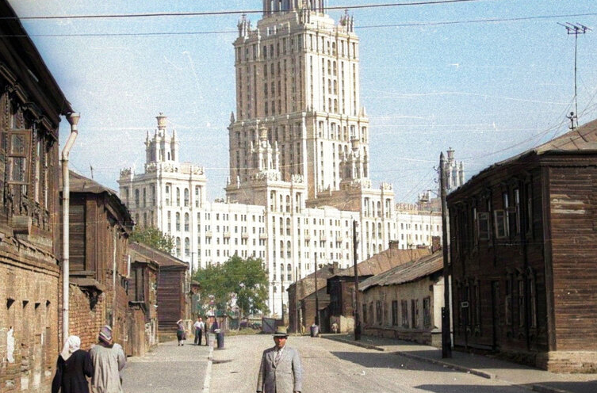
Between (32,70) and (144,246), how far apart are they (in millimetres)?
52485

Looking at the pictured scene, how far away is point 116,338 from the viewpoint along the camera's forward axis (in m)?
45.1

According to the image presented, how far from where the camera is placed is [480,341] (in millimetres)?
44422

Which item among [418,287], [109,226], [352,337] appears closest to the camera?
[109,226]

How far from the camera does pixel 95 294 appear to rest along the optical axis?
3668cm

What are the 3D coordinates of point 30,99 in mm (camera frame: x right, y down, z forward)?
(-5269, -1910, 23732)

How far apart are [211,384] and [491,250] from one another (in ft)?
42.9

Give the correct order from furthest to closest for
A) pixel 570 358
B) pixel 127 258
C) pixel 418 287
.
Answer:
pixel 418 287 → pixel 127 258 → pixel 570 358

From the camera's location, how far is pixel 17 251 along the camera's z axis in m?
21.8

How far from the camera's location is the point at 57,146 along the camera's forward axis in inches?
1123

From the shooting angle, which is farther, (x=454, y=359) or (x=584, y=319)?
(x=454, y=359)

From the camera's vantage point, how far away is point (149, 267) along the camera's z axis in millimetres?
58298

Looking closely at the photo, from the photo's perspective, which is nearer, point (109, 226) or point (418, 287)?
point (109, 226)

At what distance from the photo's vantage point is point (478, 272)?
1747 inches

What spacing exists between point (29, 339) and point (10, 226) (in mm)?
3119

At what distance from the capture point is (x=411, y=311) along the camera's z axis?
207 ft

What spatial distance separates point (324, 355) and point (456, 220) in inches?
311

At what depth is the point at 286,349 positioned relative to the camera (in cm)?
1693

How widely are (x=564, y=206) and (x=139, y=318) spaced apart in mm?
23246

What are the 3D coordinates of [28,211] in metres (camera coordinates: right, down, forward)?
(-5.33, 0.30, 23.86)

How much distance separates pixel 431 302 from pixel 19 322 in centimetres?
3684

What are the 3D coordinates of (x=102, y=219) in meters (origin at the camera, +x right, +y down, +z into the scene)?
(-6.38, 0.73, 39.40)

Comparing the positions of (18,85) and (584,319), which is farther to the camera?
(584,319)
